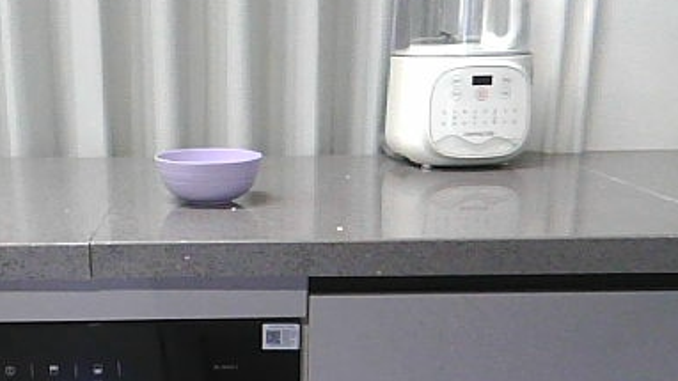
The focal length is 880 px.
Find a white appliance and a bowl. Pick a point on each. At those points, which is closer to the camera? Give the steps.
White appliance: pixel (460, 71), depth: about 126.0 cm
Bowl: pixel (204, 176), depth: about 105.4 cm
Depths: 105.4 < 126.0
Closer: bowl
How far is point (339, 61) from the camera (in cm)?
148.9
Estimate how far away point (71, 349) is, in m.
0.94
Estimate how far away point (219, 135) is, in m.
1.53
